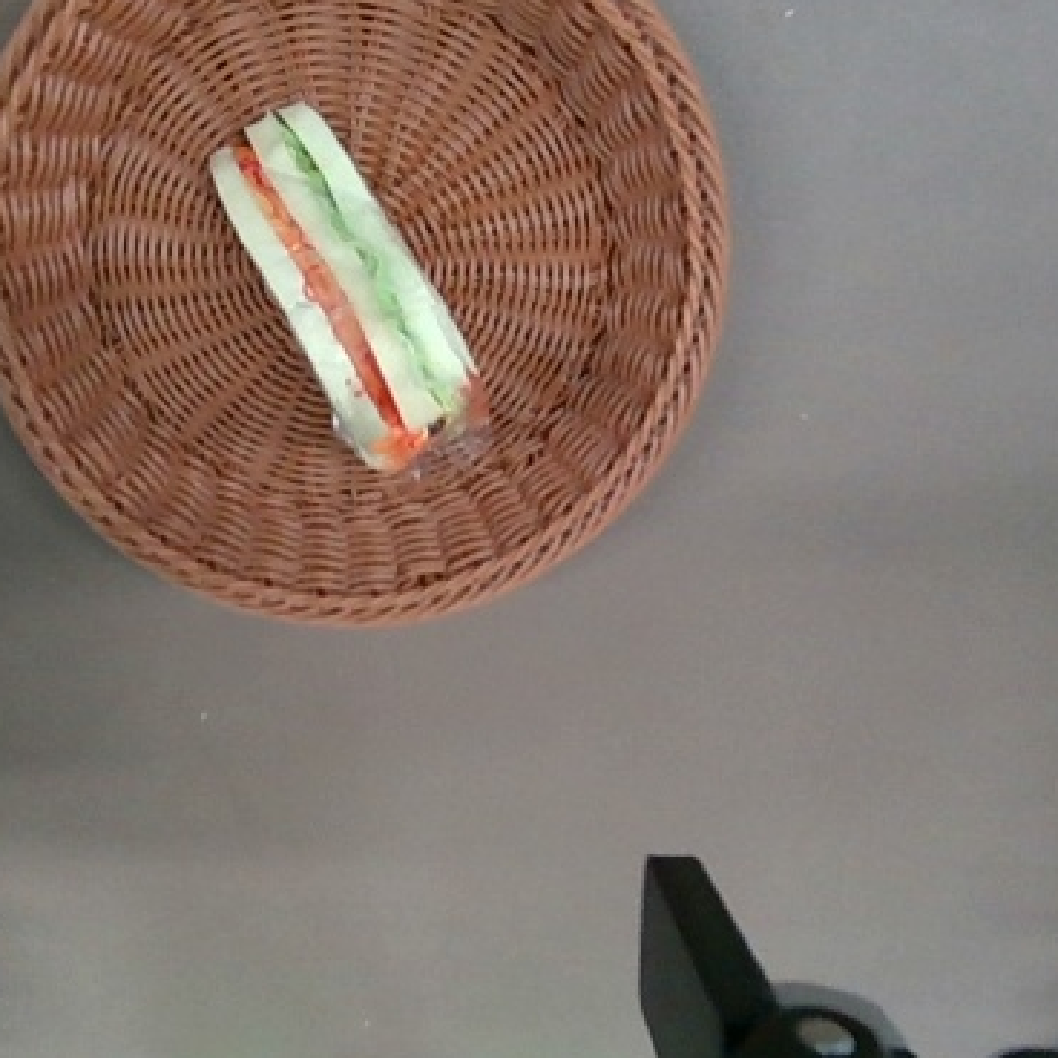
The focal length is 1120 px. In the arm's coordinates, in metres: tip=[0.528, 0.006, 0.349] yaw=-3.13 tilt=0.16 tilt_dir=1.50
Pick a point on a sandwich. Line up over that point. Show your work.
Sandwich: pixel (383, 343)
Going straight down, the gripper lands at: (375, 453)
Error right in the image ≈ 0.002 m
Error up in the image ≈ 0.035 m
Image right, in the arm's axes = (cos(yaw), sin(yaw)) = (cos(-3.13), sin(-3.13)) = (-1.000, -0.012)
Image up, in the arm's axes = (-sin(yaw), cos(yaw)) = (0.012, -1.000)
Move = error right · image right + error up · image up = 0.002 · (-1.000, -0.012) + 0.035 · (0.012, -1.000) = (-0.002, -0.035) m
Target = tip + move = (0.528, 0.006) + (-0.002, -0.035) = (0.526, -0.029) m
Distance to move = √((-0.002)² + (-0.035)²) = 0.035 m
Lined up before the move (within 0.02 m)? 0.035 ≥ 0.02, so no
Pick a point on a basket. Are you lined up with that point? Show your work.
Basket: pixel (504, 84)
Going straight down, the gripper lands at: (375, 453)
Error right in the image ≈ 0.049 m
Error up in the image ≈ 0.121 m
Image right, in the arm's axes = (cos(yaw), sin(yaw)) = (cos(-3.13), sin(-3.13)) = (-1.000, -0.012)
Image up, in the arm's axes = (-sin(yaw), cos(yaw)) = (0.012, -1.000)
Move = error right · image right + error up · image up = 0.049 · (-1.000, -0.012) + 0.121 · (0.012, -1.000) = (-0.048, -0.122) m
Target = tip + move = (0.528, 0.006) + (-0.048, -0.122) = (0.480, -0.116) m
Distance to move = √((-0.048)² + (-0.122)²) = 0.131 m
Lined up (within 0.02 m)? 0.131 ≥ 0.02, so no
